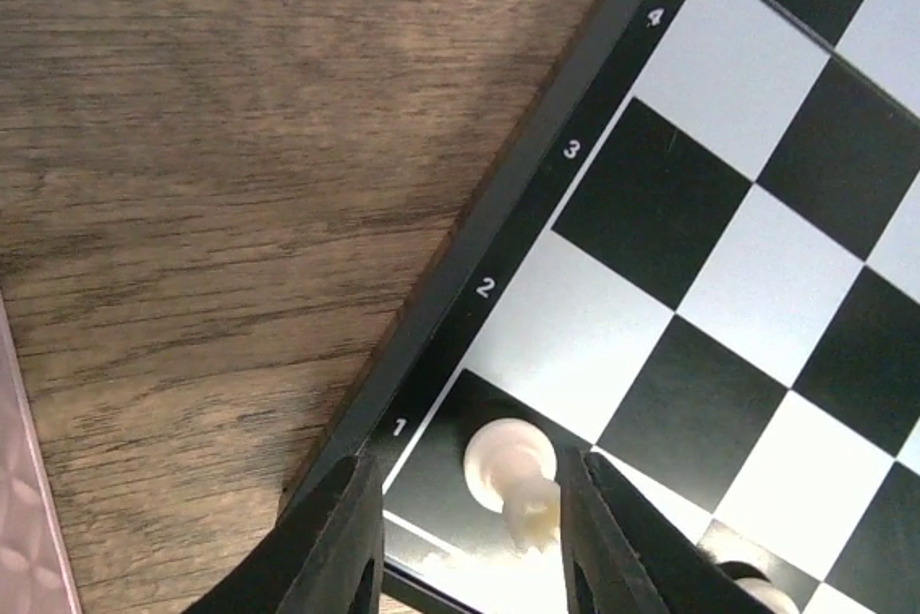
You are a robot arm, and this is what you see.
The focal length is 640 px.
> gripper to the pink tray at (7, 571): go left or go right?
left
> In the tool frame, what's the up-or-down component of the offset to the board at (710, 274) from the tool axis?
up by 1.4 cm
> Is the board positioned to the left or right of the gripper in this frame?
right
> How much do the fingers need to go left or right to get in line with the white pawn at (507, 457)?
right by 0.6 cm
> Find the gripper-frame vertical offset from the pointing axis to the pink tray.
down by 2.4 cm
